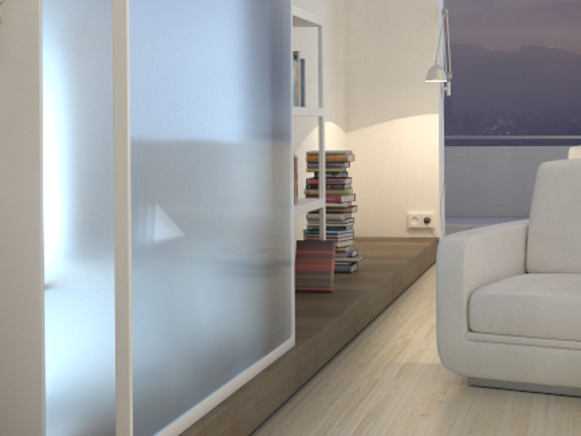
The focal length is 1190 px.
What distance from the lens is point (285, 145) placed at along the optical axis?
4449 millimetres

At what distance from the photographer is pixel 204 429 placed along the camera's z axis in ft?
11.4

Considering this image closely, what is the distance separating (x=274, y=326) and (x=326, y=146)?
13.5ft

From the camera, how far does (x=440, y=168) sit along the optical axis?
8937mm

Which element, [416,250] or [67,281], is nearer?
[67,281]

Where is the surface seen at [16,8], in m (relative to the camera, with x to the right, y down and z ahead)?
(-0.67, -0.52, 2.99)

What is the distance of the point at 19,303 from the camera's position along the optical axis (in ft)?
10.00

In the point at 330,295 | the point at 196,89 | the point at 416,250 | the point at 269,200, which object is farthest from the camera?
the point at 416,250

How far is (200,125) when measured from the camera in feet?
11.5

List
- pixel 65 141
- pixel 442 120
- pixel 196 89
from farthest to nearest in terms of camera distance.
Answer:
pixel 442 120 > pixel 196 89 > pixel 65 141

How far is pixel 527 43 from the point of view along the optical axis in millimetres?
16909

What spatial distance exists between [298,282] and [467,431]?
2.26 metres

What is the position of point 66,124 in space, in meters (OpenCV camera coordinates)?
(-0.55, -0.23, 2.99)

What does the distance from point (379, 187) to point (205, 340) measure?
18.0 feet

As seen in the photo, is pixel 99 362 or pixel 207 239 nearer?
pixel 99 362

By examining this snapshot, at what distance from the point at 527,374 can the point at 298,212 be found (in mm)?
1583

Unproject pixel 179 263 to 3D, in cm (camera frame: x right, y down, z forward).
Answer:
(-30, 12, 333)

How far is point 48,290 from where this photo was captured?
303 centimetres

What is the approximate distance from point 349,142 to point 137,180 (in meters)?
6.03

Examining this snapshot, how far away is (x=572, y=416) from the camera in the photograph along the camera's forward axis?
4058mm

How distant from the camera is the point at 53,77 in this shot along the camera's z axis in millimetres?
2991

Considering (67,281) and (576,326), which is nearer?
(67,281)

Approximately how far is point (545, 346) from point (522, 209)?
8.13 meters
